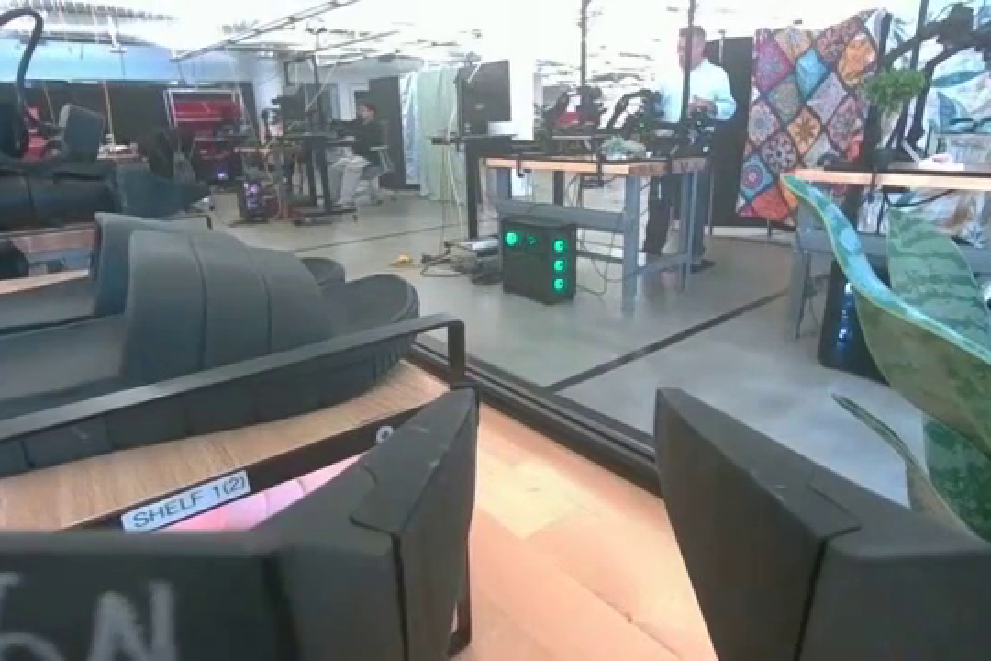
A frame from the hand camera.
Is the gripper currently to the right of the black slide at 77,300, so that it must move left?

yep

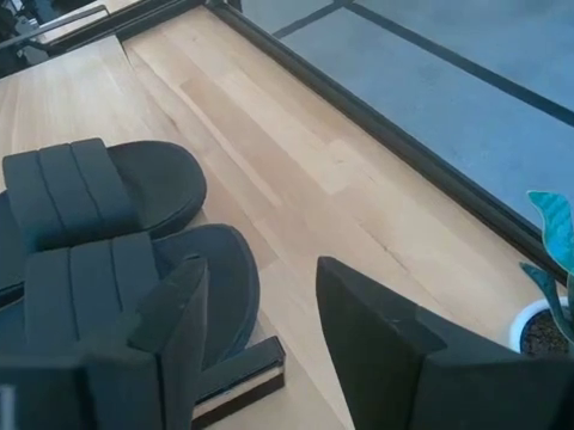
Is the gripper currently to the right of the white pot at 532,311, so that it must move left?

nope

